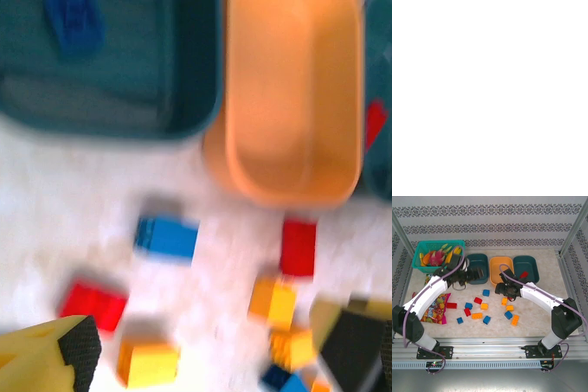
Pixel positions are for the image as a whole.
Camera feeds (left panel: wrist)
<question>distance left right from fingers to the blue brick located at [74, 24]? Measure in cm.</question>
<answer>left 11.8cm</answer>
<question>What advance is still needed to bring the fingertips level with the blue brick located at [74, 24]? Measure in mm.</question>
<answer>203mm</answer>
